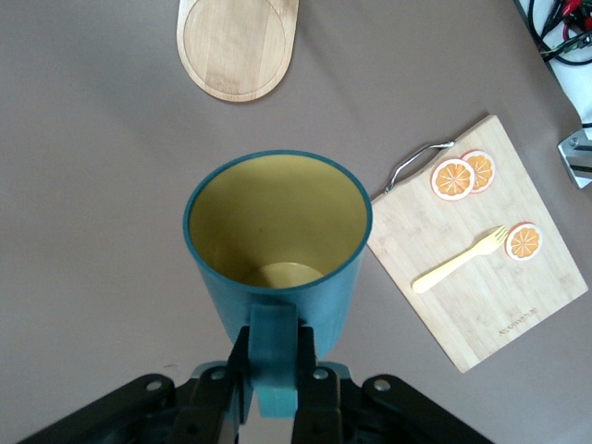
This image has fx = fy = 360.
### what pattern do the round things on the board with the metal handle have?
orange citrus slices

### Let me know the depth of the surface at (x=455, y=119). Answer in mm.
484 millimeters.

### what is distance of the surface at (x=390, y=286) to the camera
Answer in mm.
542 millimeters.

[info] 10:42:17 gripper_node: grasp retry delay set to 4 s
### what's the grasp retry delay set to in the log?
the grasp retry delay is set to 4 s.

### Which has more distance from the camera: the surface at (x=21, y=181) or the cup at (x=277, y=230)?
The surface at (x=21, y=181).

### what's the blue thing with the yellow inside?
a mug

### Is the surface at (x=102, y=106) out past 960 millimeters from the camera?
No.

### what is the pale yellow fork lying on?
the wooden cutting board

